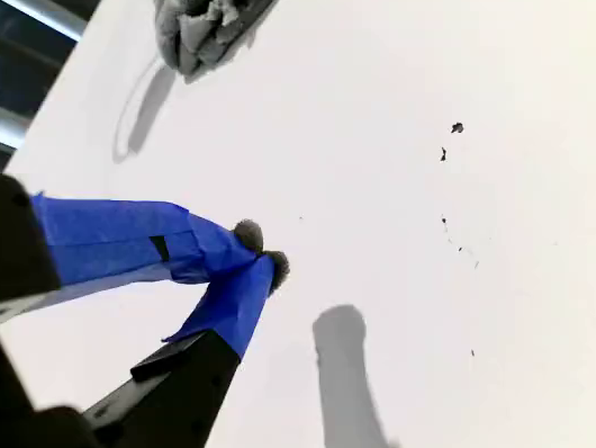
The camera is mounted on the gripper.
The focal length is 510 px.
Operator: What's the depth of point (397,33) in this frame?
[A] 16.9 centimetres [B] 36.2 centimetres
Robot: A
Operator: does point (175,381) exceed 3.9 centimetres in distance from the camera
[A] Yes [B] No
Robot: A
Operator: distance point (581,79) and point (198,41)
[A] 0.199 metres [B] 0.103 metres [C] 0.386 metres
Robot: A
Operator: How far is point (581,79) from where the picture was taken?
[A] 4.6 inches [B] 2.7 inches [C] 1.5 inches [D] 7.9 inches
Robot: A
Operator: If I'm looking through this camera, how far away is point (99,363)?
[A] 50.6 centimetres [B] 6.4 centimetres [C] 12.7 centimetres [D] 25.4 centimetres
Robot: D
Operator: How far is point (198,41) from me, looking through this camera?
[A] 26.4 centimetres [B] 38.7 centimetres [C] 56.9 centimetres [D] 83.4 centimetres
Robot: A
